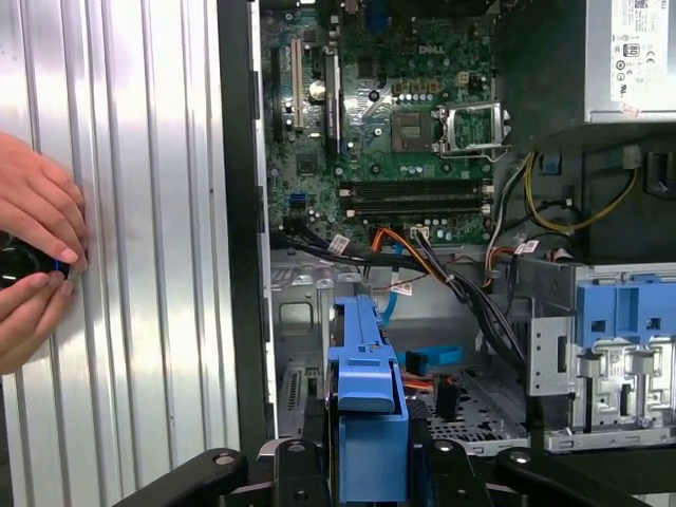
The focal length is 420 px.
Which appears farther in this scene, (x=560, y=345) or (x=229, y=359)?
(x=229, y=359)

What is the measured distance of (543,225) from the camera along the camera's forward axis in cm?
42.0

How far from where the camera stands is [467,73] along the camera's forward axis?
1.409ft

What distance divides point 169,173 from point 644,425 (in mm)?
485

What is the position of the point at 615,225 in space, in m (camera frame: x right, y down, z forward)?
(0.276, -0.032, 0.409)

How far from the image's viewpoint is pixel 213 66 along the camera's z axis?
0.438 m

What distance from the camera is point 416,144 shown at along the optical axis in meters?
0.434

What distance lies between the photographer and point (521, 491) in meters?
0.104

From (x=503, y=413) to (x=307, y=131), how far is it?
32.3 cm

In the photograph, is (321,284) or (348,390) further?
(321,284)

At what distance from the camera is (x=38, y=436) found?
0.458m

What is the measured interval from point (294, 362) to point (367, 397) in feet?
1.142

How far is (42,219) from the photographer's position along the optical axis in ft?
1.285

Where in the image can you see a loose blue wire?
(433, 360)

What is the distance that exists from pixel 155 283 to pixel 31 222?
126mm

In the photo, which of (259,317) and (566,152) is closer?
(259,317)

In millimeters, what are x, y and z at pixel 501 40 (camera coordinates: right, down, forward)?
(170, -224, 427)

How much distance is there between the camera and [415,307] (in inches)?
18.49
